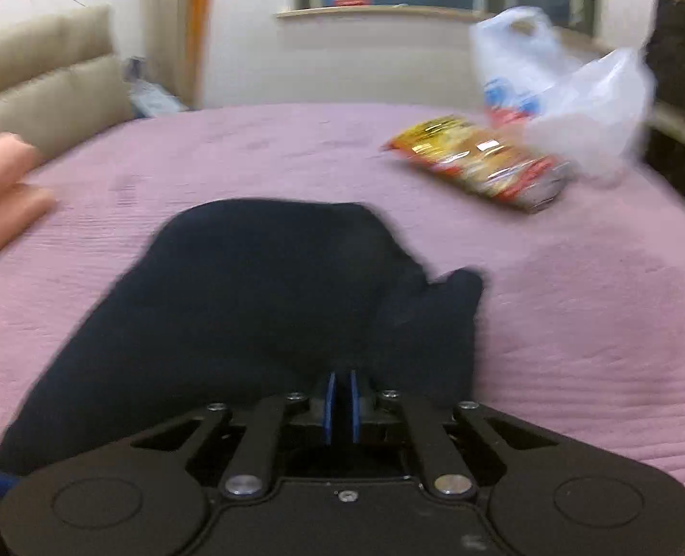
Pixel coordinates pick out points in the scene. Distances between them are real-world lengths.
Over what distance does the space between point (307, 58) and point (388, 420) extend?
174.6cm

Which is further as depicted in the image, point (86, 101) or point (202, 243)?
point (86, 101)

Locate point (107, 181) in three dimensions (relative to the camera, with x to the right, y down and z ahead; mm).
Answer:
(-487, -206, 605)

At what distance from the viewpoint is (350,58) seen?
1412 mm

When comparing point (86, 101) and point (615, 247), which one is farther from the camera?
point (86, 101)

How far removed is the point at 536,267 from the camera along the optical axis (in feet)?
1.016

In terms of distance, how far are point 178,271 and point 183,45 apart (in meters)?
1.894

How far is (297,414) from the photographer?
0.290 feet

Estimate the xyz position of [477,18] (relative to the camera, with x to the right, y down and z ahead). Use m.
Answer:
(0.575, -1.144, 1.167)

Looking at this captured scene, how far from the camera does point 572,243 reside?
1.130ft

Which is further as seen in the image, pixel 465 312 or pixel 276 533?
pixel 465 312

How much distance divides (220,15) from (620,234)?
6.307 ft

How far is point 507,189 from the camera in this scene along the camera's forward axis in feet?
1.230

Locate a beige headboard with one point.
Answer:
(34, 80)

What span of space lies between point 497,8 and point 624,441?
1.749 m

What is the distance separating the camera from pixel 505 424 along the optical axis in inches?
2.92

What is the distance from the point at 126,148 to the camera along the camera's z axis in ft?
2.661

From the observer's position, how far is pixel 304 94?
154.7 centimetres
